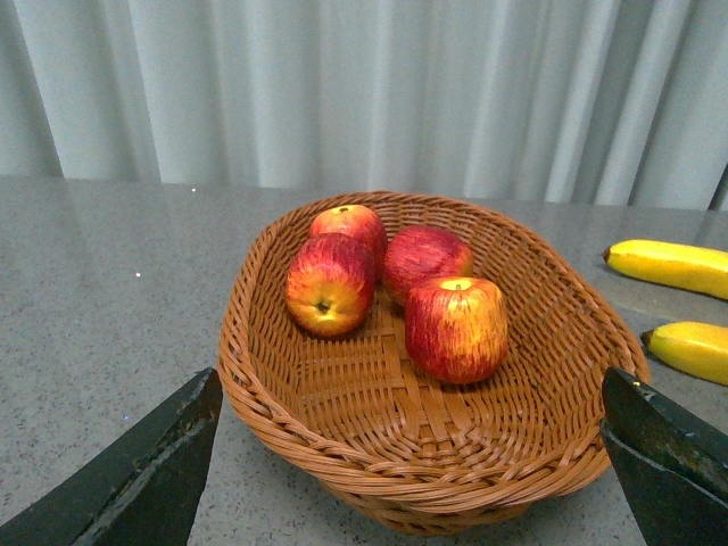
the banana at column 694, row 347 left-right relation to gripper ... right
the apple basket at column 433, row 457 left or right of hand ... right
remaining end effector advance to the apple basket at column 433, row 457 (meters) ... 0.090
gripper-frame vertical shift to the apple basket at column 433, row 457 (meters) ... 0.141 down
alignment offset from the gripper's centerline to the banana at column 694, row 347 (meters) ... 0.229 right and 0.134 down
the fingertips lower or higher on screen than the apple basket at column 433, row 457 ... higher
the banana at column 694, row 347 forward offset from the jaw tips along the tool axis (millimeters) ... 178
